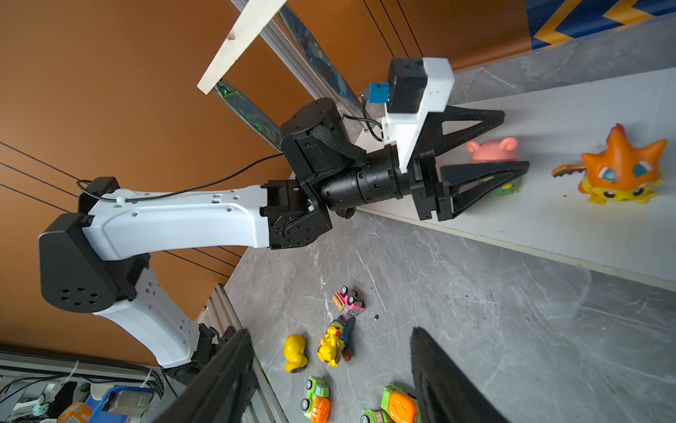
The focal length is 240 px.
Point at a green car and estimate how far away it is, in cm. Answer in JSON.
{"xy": [315, 406], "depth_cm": 33.4}
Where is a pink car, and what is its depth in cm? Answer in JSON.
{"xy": [348, 303], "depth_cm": 38.2}
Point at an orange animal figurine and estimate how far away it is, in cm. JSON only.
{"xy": [609, 171], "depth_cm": 17.2}
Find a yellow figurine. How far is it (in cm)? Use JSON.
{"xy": [294, 344], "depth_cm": 41.2}
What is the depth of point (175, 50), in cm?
63.2
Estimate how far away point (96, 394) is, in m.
0.681
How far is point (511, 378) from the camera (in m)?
0.241
